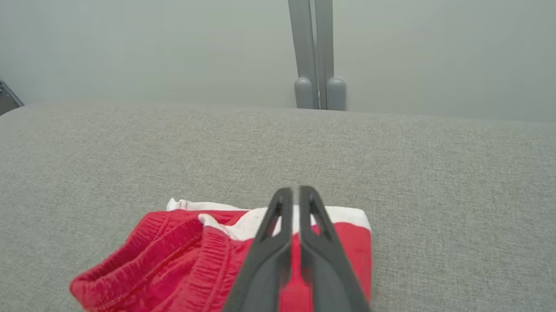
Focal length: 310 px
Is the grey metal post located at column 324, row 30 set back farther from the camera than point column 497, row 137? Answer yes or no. Yes
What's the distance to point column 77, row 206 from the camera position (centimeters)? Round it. About 30cm
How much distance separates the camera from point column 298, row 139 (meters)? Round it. About 0.33m
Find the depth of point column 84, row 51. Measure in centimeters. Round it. About 78cm
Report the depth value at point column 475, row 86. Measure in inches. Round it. About 22in
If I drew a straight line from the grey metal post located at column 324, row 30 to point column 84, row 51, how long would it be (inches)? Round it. About 24in
